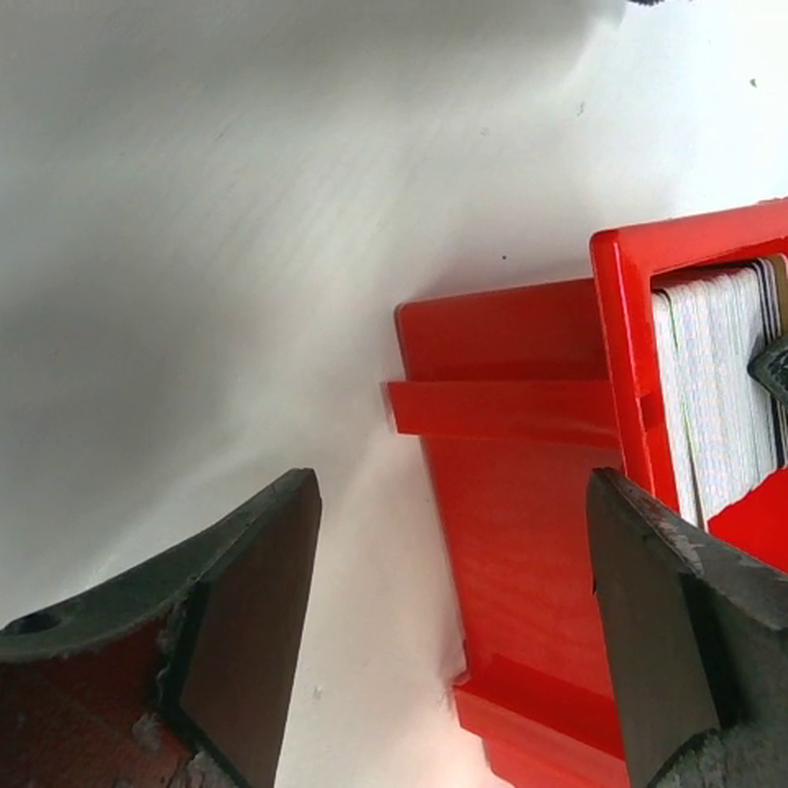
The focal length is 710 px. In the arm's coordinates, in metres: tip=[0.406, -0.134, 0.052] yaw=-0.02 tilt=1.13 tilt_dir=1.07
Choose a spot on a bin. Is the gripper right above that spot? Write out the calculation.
Bin: pixel (526, 493)
Spot straight below the gripper: (335, 475)
Gap right in the image ≈ 0.029 m
Gap up in the image ≈ -0.004 m
Image right, in the arm's axes = (cos(yaw), sin(yaw)) = (cos(-0.02), sin(-0.02)) = (1.000, -0.020)
Image up, in the arm's axes = (-sin(yaw), cos(yaw)) = (0.020, 1.000)
Move = gap right × image right + gap up × image up = 0.029 × (1.000, -0.020) + (-0.004) × (0.020, 1.000) = (0.029, -0.005) m
New position = tip + move = (0.406, -0.134) + (0.029, -0.005) = (0.435, -0.139) m
Length of the move = √(0.029² + (-0.005)²) = 0.029 m
Lined up (within 0.02 m)? 0.029 ≥ 0.02, so no
